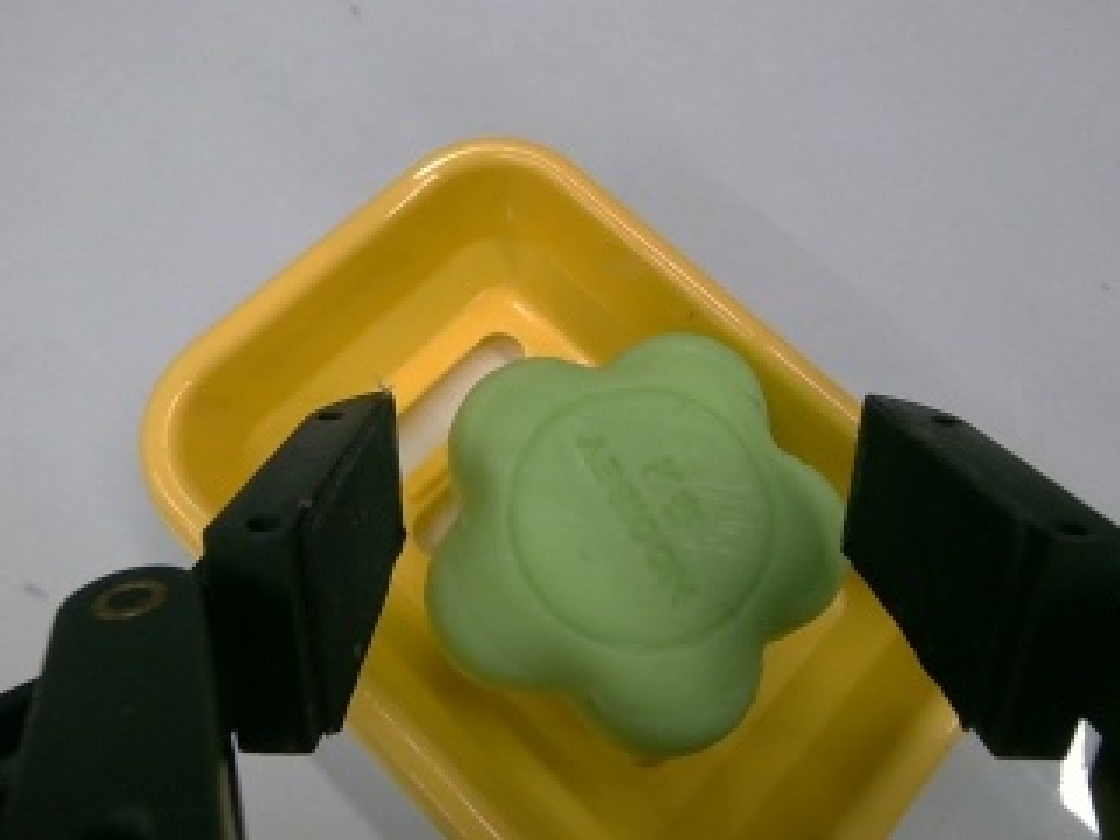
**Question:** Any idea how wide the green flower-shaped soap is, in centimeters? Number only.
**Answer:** 6.0

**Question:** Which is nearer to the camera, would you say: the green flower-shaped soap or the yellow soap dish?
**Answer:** green flower-shaped soap

